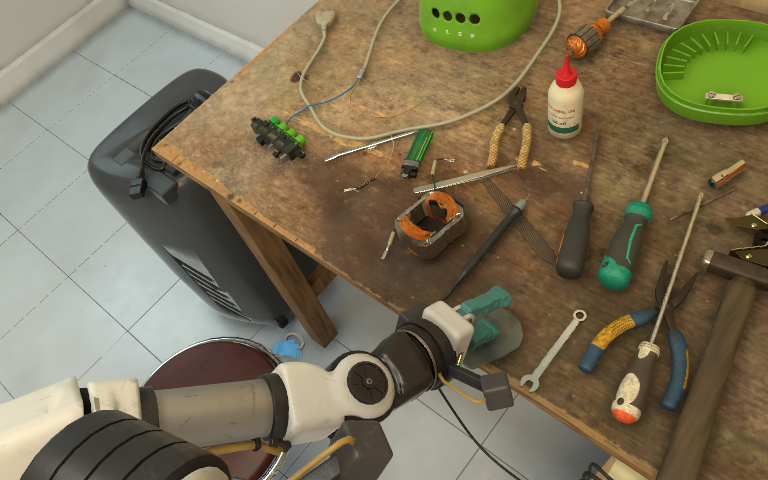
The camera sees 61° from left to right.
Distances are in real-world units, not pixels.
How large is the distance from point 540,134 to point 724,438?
424 mm

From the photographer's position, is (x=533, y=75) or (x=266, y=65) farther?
(x=266, y=65)

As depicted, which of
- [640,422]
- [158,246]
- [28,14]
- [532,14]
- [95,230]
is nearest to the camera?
[640,422]

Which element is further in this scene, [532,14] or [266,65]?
[266,65]

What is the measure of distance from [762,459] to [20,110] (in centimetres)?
247.3

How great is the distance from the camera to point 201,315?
166.7 cm

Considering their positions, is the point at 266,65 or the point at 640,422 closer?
the point at 640,422

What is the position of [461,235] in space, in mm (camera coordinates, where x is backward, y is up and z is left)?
(-795, 5, -94)

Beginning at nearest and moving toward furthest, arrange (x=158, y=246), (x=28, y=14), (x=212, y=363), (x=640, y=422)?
(x=640, y=422) < (x=212, y=363) < (x=158, y=246) < (x=28, y=14)

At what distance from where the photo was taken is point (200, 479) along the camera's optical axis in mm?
237

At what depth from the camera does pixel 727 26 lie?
871 mm

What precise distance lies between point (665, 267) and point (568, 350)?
142 mm

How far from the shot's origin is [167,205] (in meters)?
1.18

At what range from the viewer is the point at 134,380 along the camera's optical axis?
46.5 cm

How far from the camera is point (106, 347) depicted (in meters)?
1.67

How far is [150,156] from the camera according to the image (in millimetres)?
1185

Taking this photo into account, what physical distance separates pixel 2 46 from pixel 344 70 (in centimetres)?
184.7

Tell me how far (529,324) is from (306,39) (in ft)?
2.05

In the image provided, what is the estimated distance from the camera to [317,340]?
4.979 feet

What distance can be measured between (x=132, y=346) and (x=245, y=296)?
1.365 ft

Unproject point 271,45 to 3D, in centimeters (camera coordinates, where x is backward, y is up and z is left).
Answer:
(-108.3, 32.3, 18.7)

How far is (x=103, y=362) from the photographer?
5.411 feet

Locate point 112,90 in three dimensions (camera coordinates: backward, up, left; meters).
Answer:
(-2.276, 0.522, 0.947)
